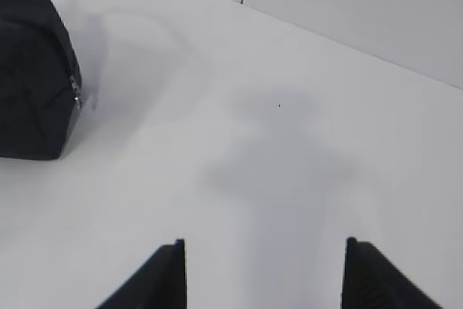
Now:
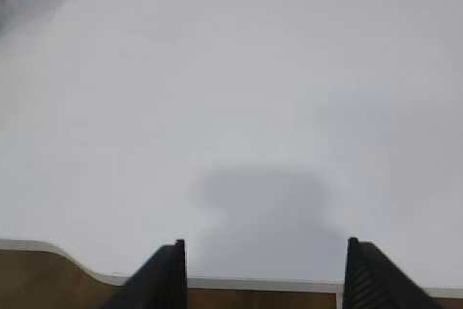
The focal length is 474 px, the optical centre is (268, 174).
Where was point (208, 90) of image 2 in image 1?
[228, 256]
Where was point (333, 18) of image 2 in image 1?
[345, 217]
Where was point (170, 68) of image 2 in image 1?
[206, 224]
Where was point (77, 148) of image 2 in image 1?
[115, 280]
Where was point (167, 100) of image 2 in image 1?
[194, 255]
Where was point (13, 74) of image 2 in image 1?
[86, 189]
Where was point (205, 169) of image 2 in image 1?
out of view
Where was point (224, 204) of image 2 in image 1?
out of view
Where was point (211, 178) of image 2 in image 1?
out of view
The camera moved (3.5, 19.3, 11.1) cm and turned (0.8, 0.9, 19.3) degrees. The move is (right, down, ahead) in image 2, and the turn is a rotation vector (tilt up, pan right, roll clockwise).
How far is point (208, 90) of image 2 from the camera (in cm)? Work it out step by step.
Match in image 1: (228, 256)
Lens distortion: small
Corrected for the turn = (228, 256) rotated by (-0.8, -0.9, -19.3) degrees = (251, 273)
Parallax in y = 273 - 90 = 183 px
Pixels from centre = 273 - 174 = 99 px
Depth = (focal length * move down - pixels from centre * move ahead) / parallax = (474 * 19.3 - 99 * 11.1) / 183 = (9148.2 - 1098.9) / 183 = 8049.3 / 183 = 44.0 cm
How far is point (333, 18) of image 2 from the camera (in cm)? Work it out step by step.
Match in image 1: (345, 217)
Lens distortion: small
Corrected for the turn = (345, 217) rotated by (-0.8, -0.9, -19.3) degrees = (349, 197)
Parallax in y = 197 - 18 = 179 px
Pixels from centre = 197 - 174 = 23 px
Depth = (focal length * move down - pixels from centre * move ahead) / parallax = (474 * 19.3 - 23 * 11.1) / 179 = (9148.2 - 255.3) / 179 = 8892.9 / 179 = 49.7 cm
